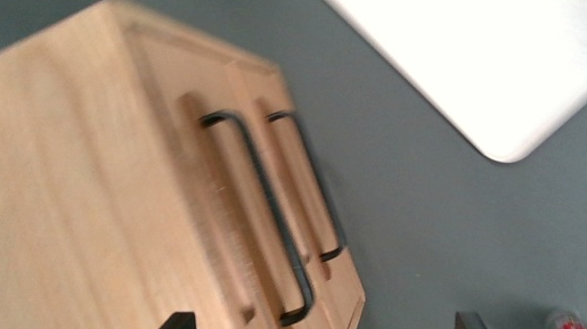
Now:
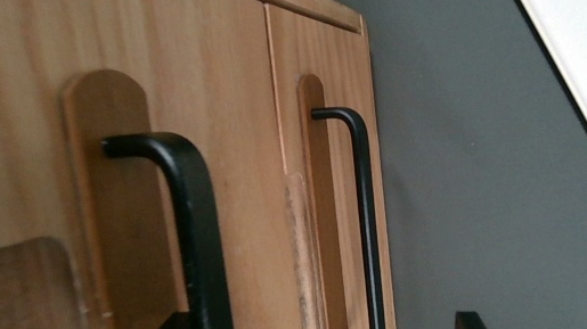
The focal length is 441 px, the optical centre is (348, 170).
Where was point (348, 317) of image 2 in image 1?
[318, 239]
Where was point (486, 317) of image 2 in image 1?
[406, 235]
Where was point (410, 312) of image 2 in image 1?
[358, 250]
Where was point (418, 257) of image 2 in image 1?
[353, 210]
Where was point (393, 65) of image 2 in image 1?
[304, 90]
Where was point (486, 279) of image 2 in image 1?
[399, 209]
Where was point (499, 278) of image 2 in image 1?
[406, 206]
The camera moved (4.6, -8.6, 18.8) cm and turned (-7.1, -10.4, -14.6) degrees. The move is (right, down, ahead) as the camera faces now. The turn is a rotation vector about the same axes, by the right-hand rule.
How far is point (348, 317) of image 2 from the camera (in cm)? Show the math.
Match in image 1: (318, 239)
Lens distortion: small
Without the rotation = (318, 239) rotated by (7.1, 10.4, 14.6) degrees = (388, 185)
Shift in y = 185 − 317 = -132 px
Pixels from centre = 185 − 170 = 15 px
Depth = (focal length × move down − pixels from centre × move ahead) ÷ shift = (441 × (-8.6) − 15 × 18.8) ÷ (-132) = (-3792.6 − 282) ÷ (-132) = -4074.6 ÷ (-132) = 30.9 cm
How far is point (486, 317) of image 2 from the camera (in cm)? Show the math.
Match in image 1: (406, 235)
Lens distortion: small
Without the rotation = (406, 235) rotated by (7.1, 10.4, 14.6) degrees = (476, 205)
Shift in y = 205 − 317 = -112 px
Pixels from centre = 205 − 170 = 35 px
Depth = (focal length × move down − pixels from centre × move ahead) ÷ shift = (441 × (-8.6) − 35 × 18.8) ÷ (-112) = (-3792.6 − 658) ÷ (-112) = -4450.6 ÷ (-112) = 39.7 cm
